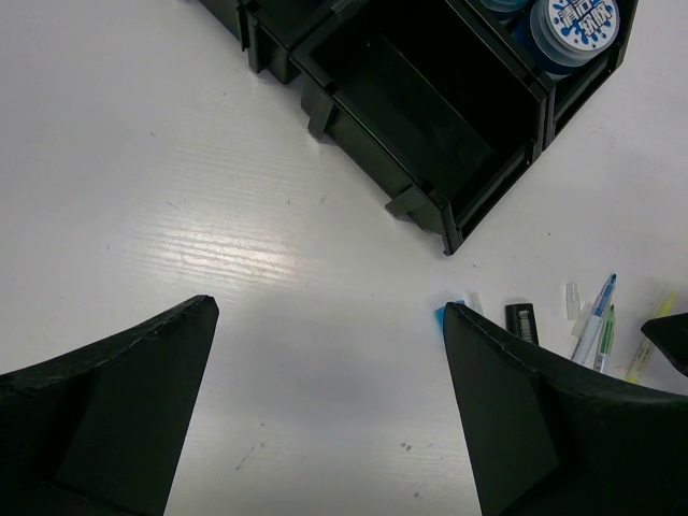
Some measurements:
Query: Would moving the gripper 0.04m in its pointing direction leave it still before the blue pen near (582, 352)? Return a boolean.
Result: True
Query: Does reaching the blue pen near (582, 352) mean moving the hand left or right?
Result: I'm going with right.
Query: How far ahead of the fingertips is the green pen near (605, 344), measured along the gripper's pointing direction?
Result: 0.103m from the fingertips.
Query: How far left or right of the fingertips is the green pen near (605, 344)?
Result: It comes to 0.243m right.
